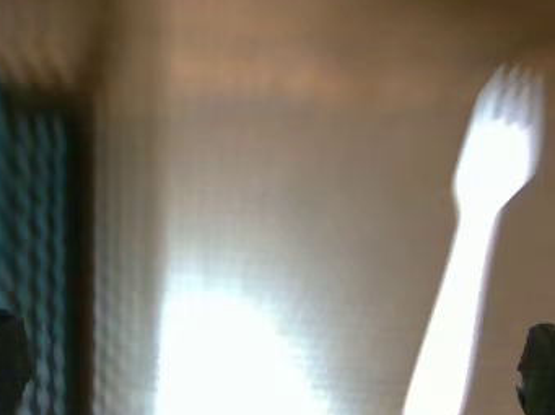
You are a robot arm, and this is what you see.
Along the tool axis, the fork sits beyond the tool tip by 15 centimeters.
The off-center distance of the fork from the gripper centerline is 10 centimeters to the right.
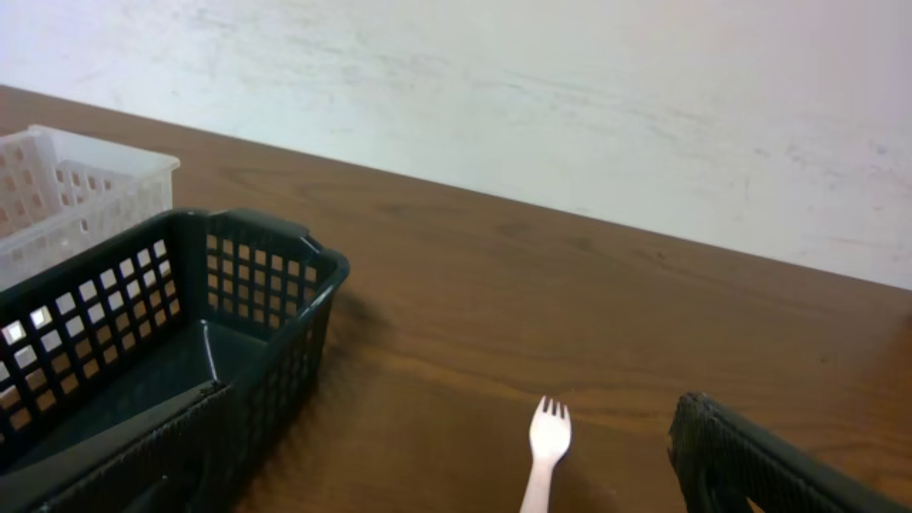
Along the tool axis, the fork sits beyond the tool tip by 15 centimeters.
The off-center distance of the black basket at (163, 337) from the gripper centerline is 20 centimeters to the left.
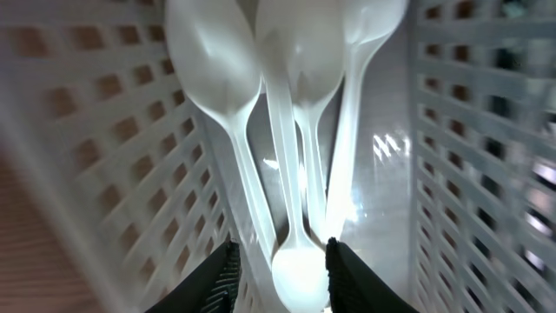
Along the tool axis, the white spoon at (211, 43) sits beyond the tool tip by 6 centimeters.
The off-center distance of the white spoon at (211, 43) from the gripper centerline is 3 centimeters to the left.
